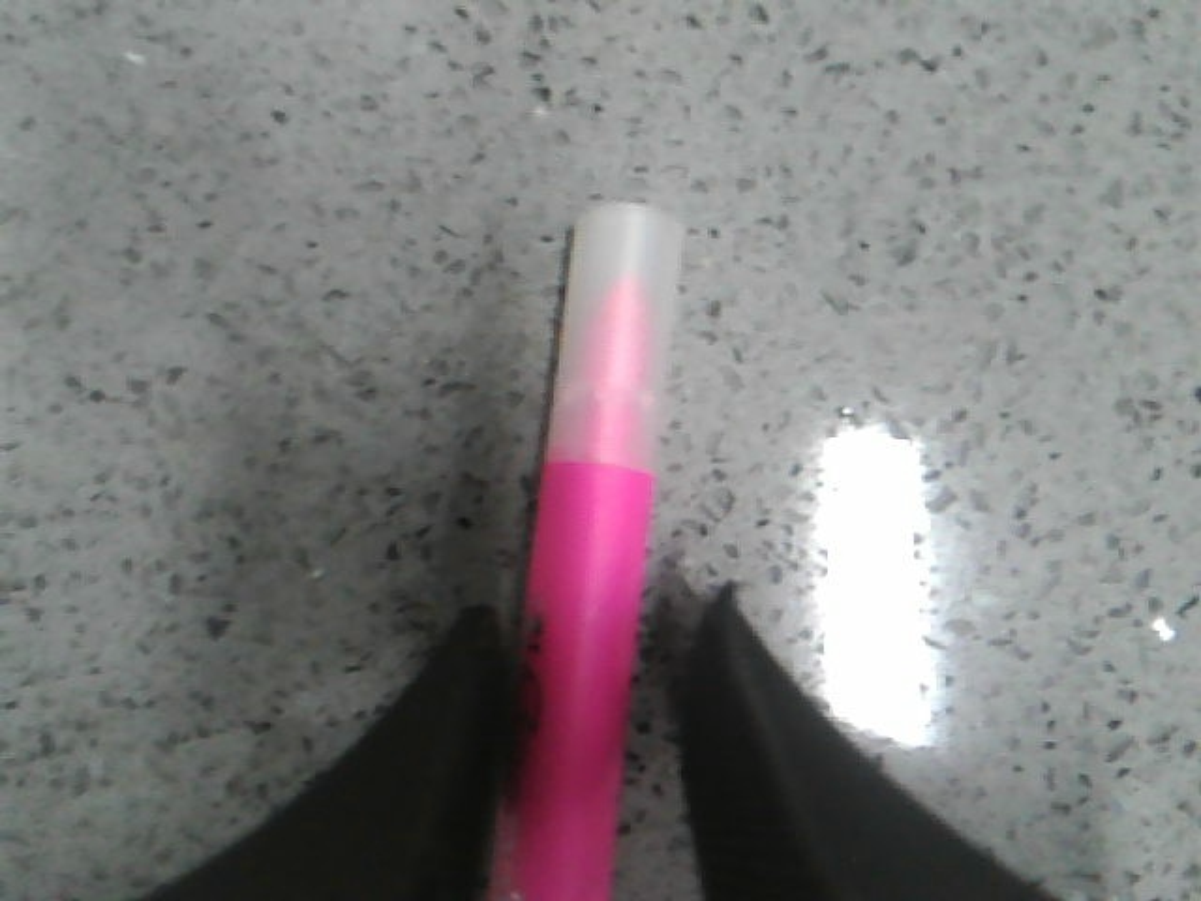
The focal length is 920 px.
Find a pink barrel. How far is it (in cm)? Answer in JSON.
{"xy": [586, 697], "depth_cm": 10.9}
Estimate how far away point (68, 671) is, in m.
0.129
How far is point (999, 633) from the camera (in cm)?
12.3
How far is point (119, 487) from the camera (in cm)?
13.1
